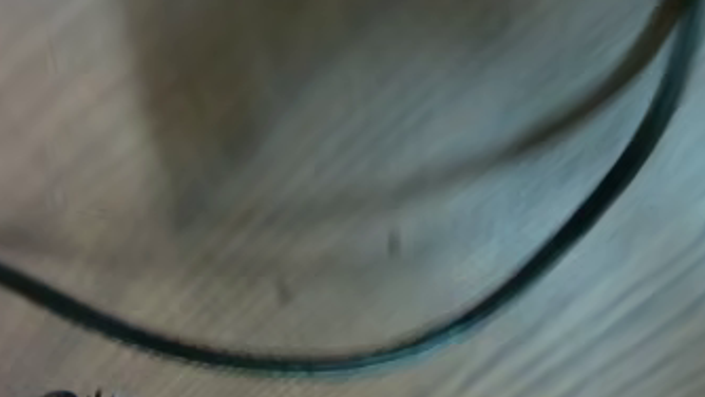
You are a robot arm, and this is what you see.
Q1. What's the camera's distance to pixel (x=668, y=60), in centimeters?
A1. 13.5 centimeters

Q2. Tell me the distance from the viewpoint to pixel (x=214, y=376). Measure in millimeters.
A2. 196 millimeters

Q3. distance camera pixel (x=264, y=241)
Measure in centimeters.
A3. 16.8 centimeters

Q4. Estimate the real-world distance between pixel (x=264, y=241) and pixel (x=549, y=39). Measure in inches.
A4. 3.2 inches

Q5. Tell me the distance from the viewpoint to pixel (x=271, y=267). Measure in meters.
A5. 0.172 meters

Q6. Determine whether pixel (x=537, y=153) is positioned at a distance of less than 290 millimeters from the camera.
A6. Yes

